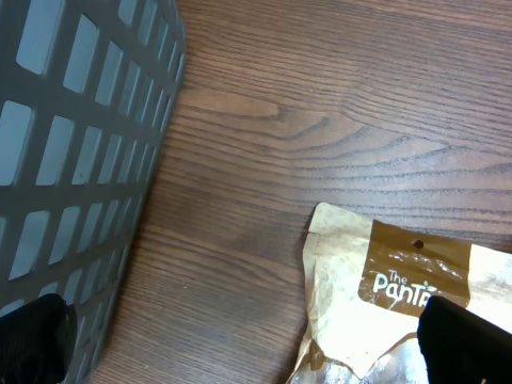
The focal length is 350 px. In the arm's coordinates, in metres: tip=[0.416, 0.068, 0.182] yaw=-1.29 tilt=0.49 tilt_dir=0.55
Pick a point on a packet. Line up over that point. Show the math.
Packet: at (378, 267)
Spot straight below the gripper: (267, 238)
Gap right in the image ≈ 0.079 m
Gap up in the image ≈ -0.014 m
Image right, in the arm's axes = (cos(yaw), sin(yaw)) = (cos(-1.29), sin(-1.29)) = (0.277, -0.961)
Image up, in the arm's axes = (-sin(yaw), cos(yaw)) = (0.961, 0.277)
Move = gap right * image right + gap up * image up = 0.079 * (0.277, -0.961) + (-0.014) * (0.961, 0.277) = (0.008, -0.080) m
Goal = tip + move = (0.416, 0.068) + (0.008, -0.080) = (0.424, -0.012) m
Distance to move = sqrt(0.008^2 + (-0.080)^2) = 0.080 m
Already lined up (within 0.02 m)? 0.080 >= 0.02, so no
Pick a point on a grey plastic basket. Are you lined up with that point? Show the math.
Grey plastic basket: at (38, 80)
Spot straight below the gripper: (267, 238)
Gap right in the image ≈ -0.073 m
Gap up in the image ≈ 0.074 m
Image right, in the arm's axes = (cos(yaw), sin(yaw)) = (cos(-1.29), sin(-1.29)) = (0.277, -0.961)
Image up, in the arm's axes = (-sin(yaw), cos(yaw)) = (0.961, 0.277)
Move = gap right * image right + gap up * image up = -0.073 * (0.277, -0.961) + 0.074 * (0.961, 0.277) = (0.051, 0.091) m
Goal = tip + move = (0.416, 0.068) + (0.051, 0.091) = (0.467, 0.159) m
Distance to move = sqrt(0.051^2 + 0.091^2) = 0.104 m
Lined up (within 0.02 m)? 0.104 >= 0.02, so no
